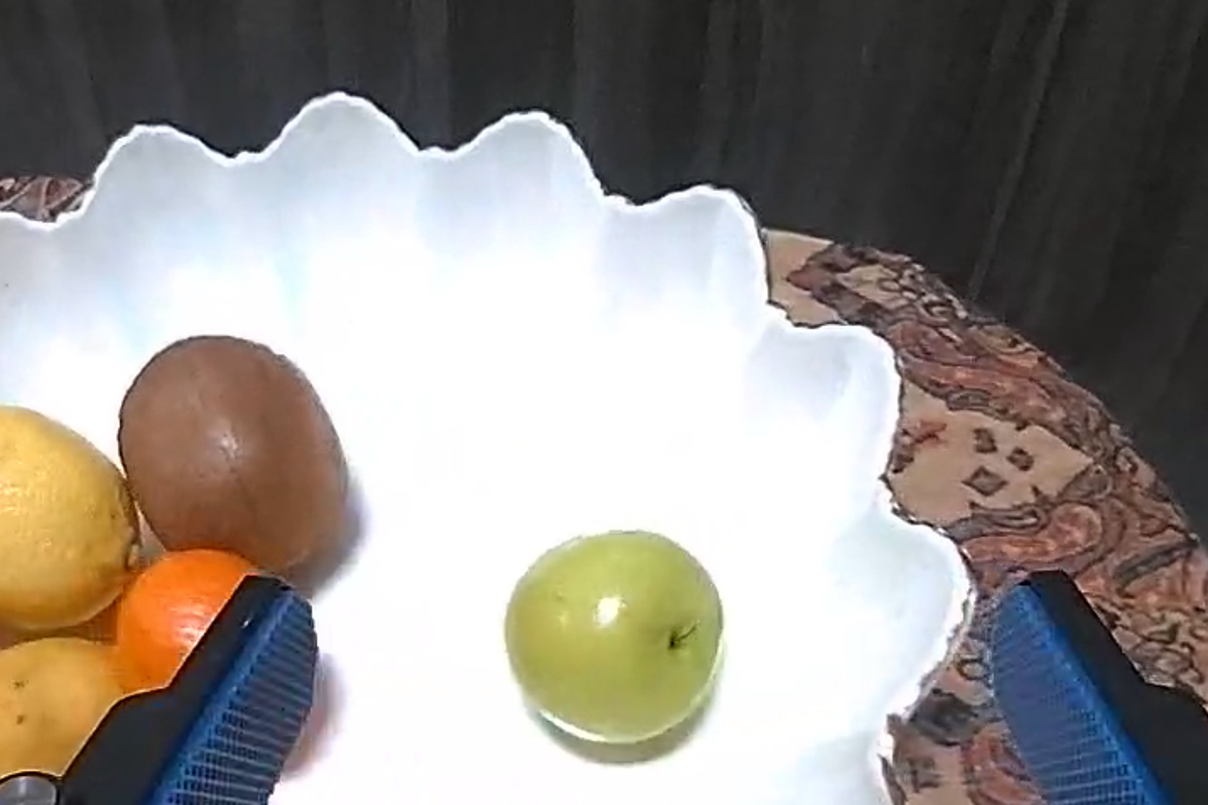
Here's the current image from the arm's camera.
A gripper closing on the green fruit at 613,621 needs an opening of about 4.5 centimeters.
